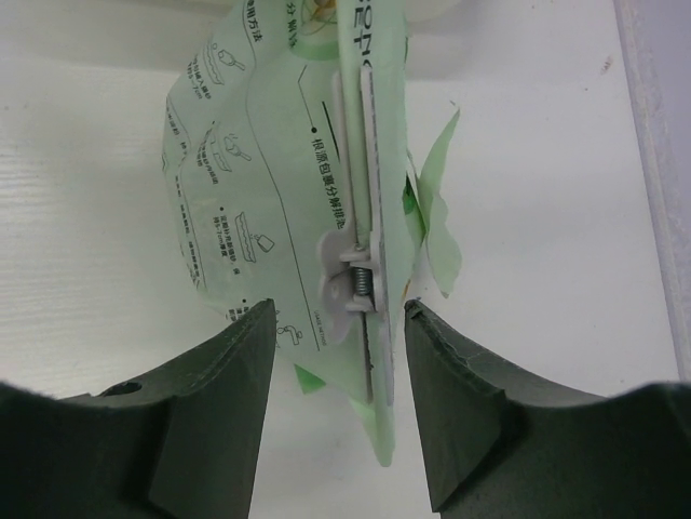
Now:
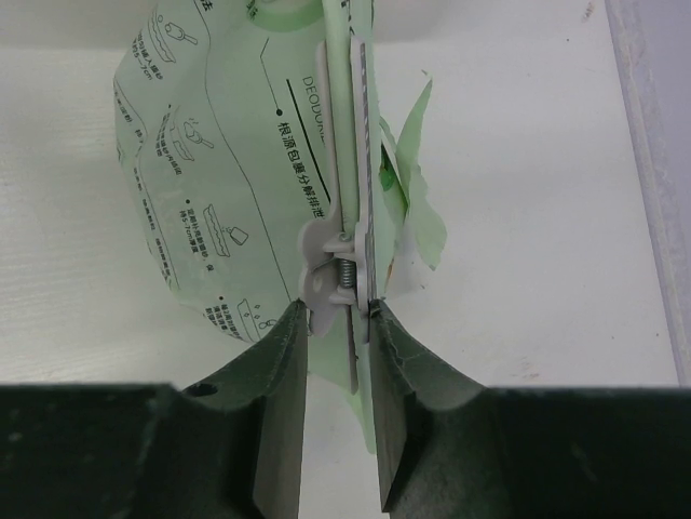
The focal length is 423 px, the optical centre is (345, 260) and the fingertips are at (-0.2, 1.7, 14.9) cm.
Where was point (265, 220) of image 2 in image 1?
[291, 229]
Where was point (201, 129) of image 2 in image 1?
[240, 143]
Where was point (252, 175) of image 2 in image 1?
[282, 187]
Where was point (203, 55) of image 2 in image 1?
[247, 79]
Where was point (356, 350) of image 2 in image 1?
[371, 359]
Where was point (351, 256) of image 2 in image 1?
[366, 263]
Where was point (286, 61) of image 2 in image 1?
[322, 85]
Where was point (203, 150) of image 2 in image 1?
[240, 162]
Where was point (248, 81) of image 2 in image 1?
[287, 102]
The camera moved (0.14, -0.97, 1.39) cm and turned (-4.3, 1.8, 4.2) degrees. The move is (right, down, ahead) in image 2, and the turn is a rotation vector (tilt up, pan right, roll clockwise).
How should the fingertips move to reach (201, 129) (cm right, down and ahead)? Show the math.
Same point in image 1: (240, 143)
Lens distortion: small, but the shift is too small to rely on once the turn is undone
Depth: about 17.0 cm
Right of the camera = (x - centre x) * depth / focal length = (201 - 345) * 17.0 / 423 = -5.8 cm
Down from the camera = (y - centre y) * depth / focal length = (129 - 260) * 17.0 / 423 = -5.3 cm
Offset = (right, down, depth) - fingertips = (-5.8, -5.3, 17.0) - (-0.2, 1.7, 14.9) = (-5.6, -7.0, 2.1) cm
Between the fingers? no
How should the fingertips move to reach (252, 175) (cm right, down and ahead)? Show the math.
Same point in image 1: (282, 187)
Lens distortion: small
Without the rotation = (282, 187) rotated by (4.3, -1.8, -4.2) degrees = (261, 159)
Shift in y = 159 - 175 = -16 px
Pixels from centre = 159 - 260 = -101 px
Depth = (focal length * move down - pixels from centre * move ahead) / shift = (423 * (-0.97) - (-101) * 1.39) / (-16) = (-410.31 - (-140.39)) / (-16) = -269.92 / (-16) = 16.9 cm
Right of the camera = (x - centre x) * depth / focal length = (252 - 345) * 16.9 / 423 = -3.7 cm
Down from the camera = (y - centre y) * depth / focal length = (175 - 260) * 16.9 / 423 = -3.4 cm
Offset = (right, down, depth) - fingertips = (-3.7, -3.4, 16.9) - (-0.2, 1.7, 14.9) = (-3.5, -5.1, 2.0) cm
Between the fingers? no
